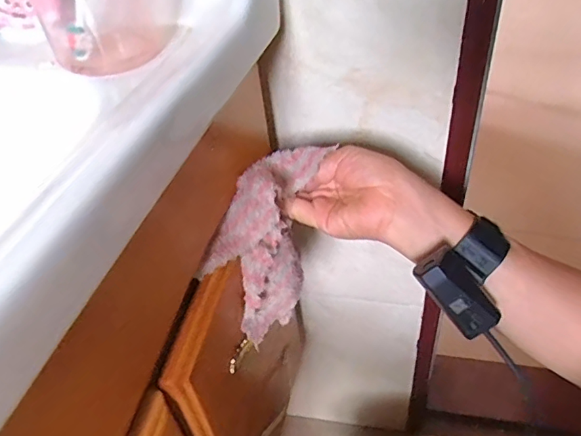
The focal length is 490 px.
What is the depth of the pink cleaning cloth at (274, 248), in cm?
42.2
